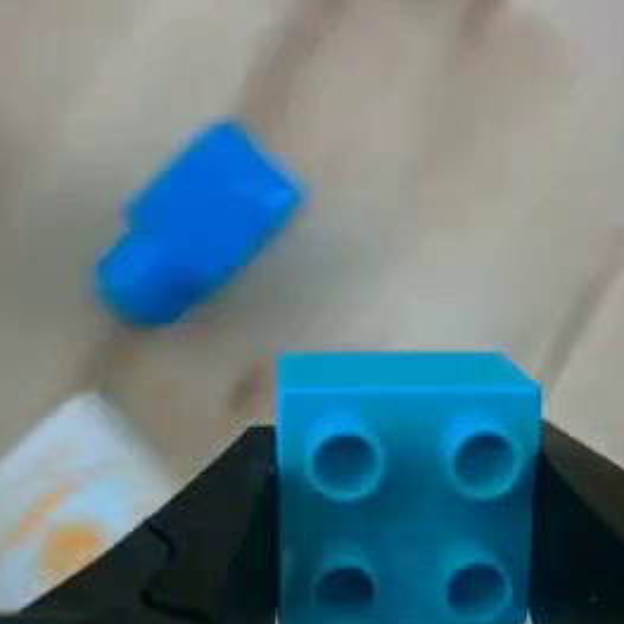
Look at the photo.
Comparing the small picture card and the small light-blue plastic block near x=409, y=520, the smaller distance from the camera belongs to the small light-blue plastic block.
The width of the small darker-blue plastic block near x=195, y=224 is 0.033 metres.
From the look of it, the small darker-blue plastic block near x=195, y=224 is 0.209 metres from the camera.
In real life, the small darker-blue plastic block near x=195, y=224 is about 0.062 metres long.
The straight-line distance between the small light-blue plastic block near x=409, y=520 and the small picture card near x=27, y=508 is 0.159 metres.
